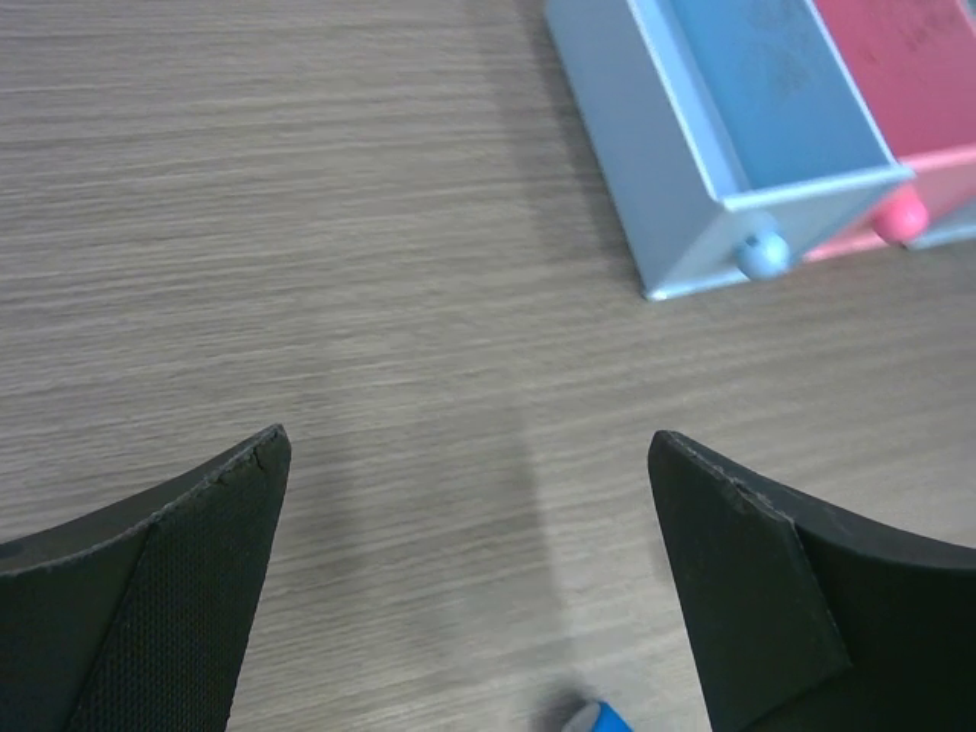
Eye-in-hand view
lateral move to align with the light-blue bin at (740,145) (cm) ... right: 12.5
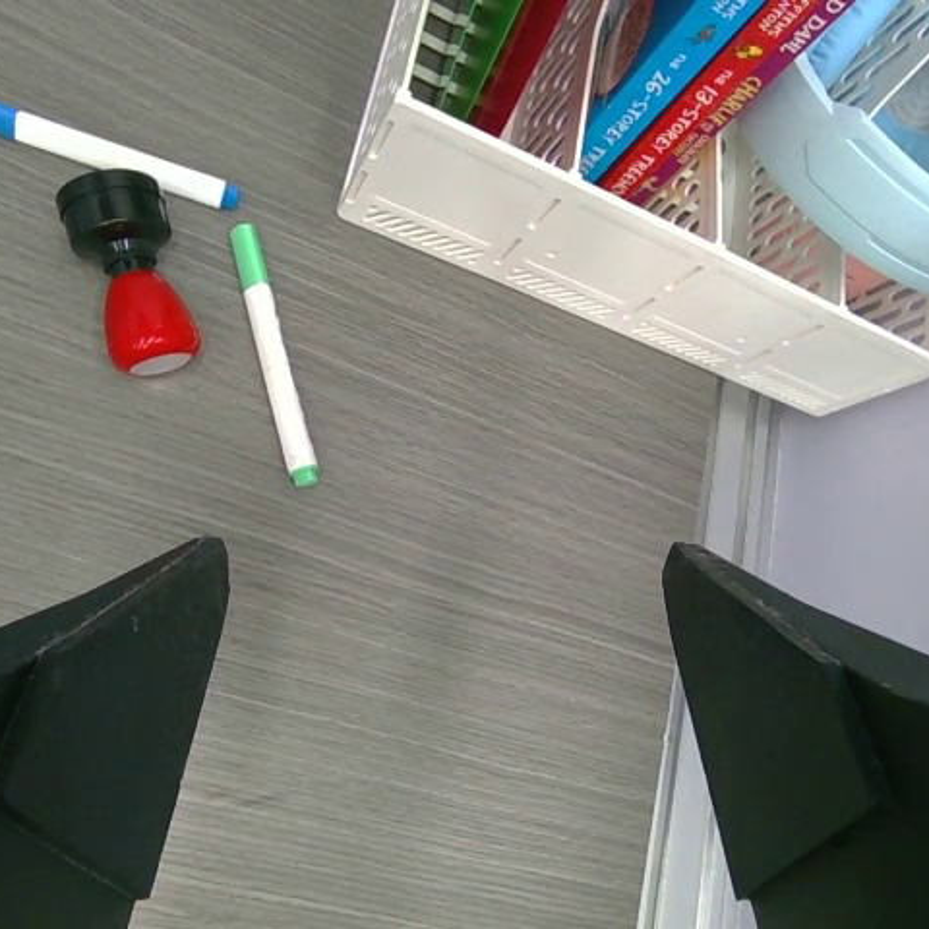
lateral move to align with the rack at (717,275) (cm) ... right: 12.7
